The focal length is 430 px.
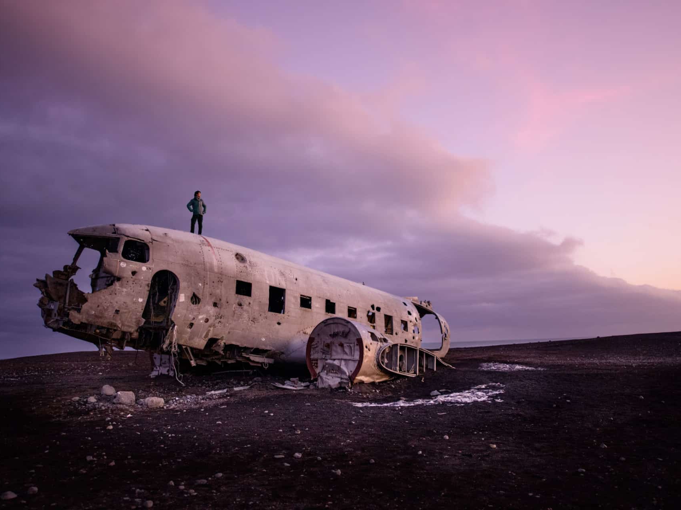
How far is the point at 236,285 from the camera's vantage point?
16.0 meters

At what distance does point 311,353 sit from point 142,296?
630cm

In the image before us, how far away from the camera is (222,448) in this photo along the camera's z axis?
822 cm

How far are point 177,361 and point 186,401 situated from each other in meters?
3.60

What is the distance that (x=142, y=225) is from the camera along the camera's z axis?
15063 mm

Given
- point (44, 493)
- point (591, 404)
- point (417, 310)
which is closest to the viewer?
point (44, 493)

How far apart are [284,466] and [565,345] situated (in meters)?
35.9

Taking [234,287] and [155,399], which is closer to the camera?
[155,399]

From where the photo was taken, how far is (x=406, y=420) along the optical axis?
11.2 metres

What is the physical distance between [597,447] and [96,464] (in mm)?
9017

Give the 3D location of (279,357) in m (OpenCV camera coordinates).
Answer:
(-2.43, 4.11, 17.25)

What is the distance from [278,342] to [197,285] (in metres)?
4.07

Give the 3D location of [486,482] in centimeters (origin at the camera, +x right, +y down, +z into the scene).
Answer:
(222, 346, 653)

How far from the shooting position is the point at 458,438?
9278 millimetres

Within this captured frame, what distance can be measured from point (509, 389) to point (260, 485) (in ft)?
35.8

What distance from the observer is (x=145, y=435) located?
9194 millimetres

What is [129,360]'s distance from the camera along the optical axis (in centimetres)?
3425

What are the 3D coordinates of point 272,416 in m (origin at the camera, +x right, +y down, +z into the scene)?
(-1.76, 4.22, 11.27)

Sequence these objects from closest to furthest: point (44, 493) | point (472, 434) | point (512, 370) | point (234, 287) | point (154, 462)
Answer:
point (44, 493) < point (154, 462) < point (472, 434) < point (234, 287) < point (512, 370)

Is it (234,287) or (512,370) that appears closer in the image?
(234,287)

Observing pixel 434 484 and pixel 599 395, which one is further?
pixel 599 395

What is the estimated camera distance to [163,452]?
795 cm

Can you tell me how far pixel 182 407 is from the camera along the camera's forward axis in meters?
12.8
